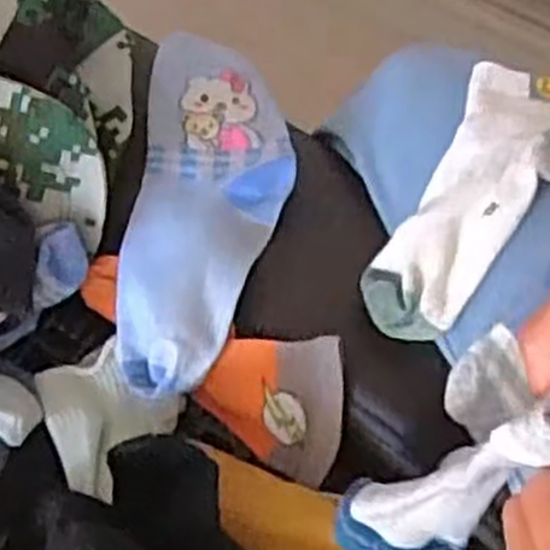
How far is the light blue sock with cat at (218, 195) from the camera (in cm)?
52.7
